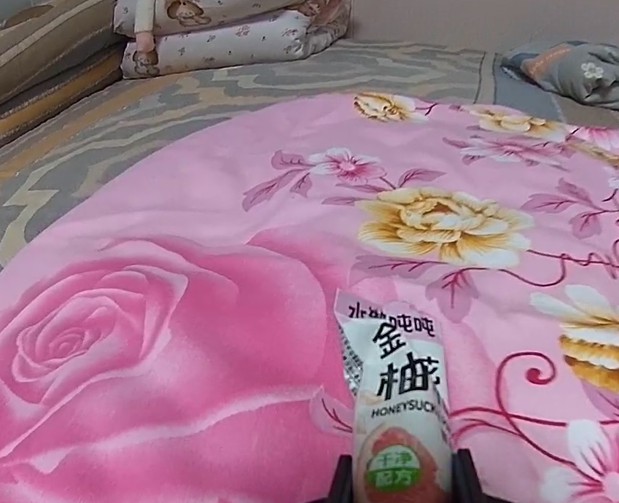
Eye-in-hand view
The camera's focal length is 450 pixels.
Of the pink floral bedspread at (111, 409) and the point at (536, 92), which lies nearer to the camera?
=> the pink floral bedspread at (111, 409)
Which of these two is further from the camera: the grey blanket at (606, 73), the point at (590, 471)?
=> The grey blanket at (606, 73) lies farther out.
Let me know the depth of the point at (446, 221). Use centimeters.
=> I'd say 27.4 centimeters.
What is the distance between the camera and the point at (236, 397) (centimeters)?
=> Around 16.7 centimeters.
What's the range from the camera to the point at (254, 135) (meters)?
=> Roughly 0.431 meters from the viewpoint.
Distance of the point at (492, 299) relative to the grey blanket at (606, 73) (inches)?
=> Roughly 32.3 inches in a straight line.
